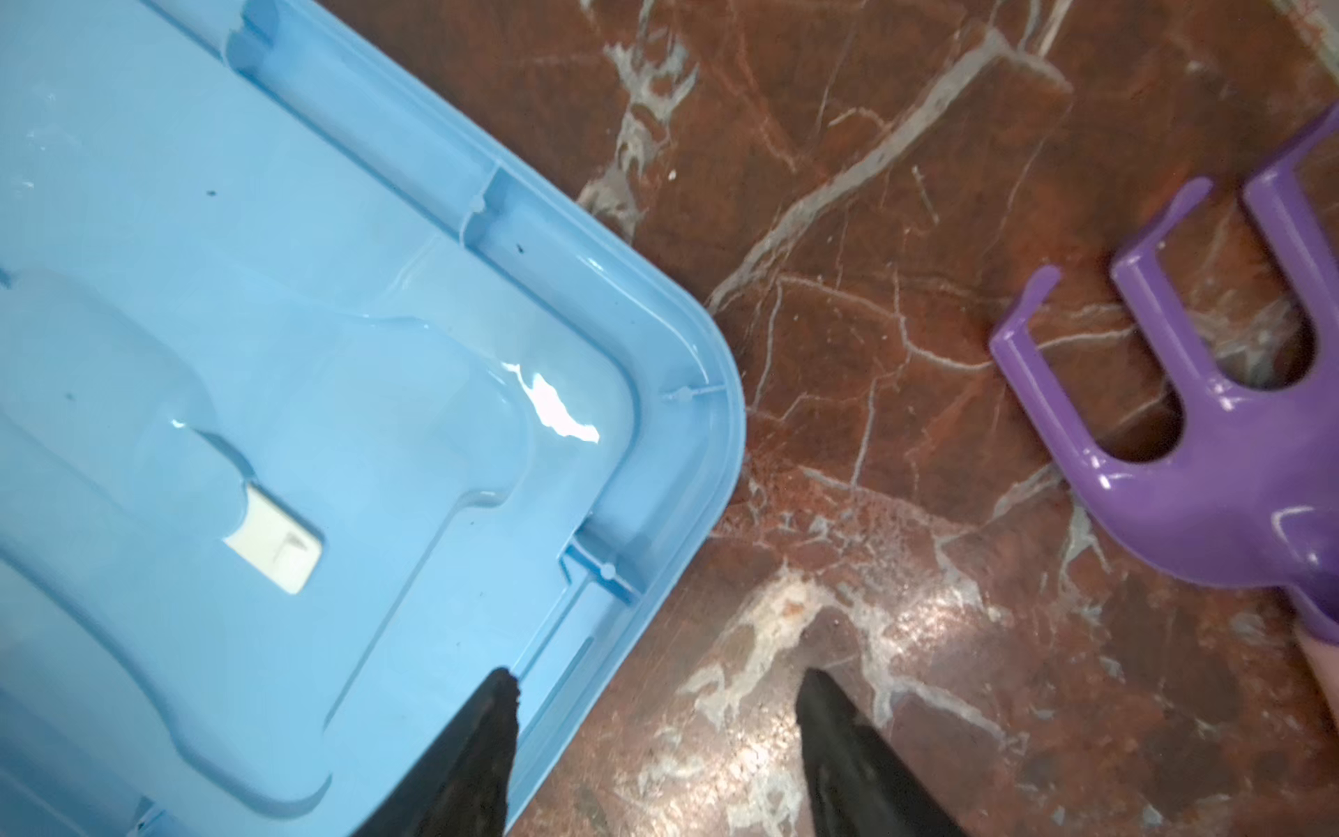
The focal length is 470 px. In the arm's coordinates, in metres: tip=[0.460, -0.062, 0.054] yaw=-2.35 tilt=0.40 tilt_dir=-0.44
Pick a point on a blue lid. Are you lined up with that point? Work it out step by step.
Blue lid: pixel (290, 363)
Spot straight below the gripper: (663, 613)
Error right in the picture ≈ -0.106 m
Error up in the picture ≈ 0.062 m
Picture right, in the arm's axes = (cos(yaw), sin(yaw)) = (cos(-2.35), sin(-2.35)) = (-0.703, -0.711)
Picture up, in the arm's axes = (-sin(yaw), cos(yaw)) = (0.711, -0.703)
Move = error right × picture right + error up × picture up = -0.106 × (-0.703, -0.711) + 0.062 × (0.711, -0.703) = (0.119, 0.032) m
New position = tip + move = (0.460, -0.062) + (0.119, 0.032) = (0.579, -0.030) m
Distance to move = √(0.119² + 0.032²) = 0.123 m
Lined up (within 0.02 m)? 0.123 ≥ 0.02, so no
